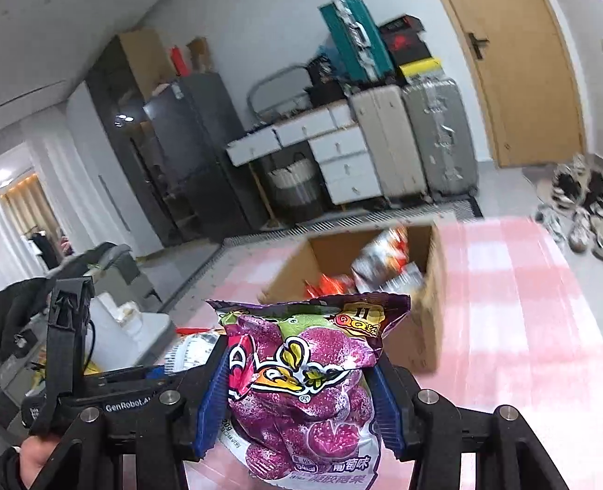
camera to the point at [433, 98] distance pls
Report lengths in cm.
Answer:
155.7 cm.
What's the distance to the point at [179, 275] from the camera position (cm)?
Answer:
266.6 cm.
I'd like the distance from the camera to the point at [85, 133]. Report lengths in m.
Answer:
2.952 m.
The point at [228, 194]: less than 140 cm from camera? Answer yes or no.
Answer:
No.
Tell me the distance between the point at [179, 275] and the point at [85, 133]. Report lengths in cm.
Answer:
266.1 cm.
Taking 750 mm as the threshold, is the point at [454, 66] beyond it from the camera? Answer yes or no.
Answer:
Yes.
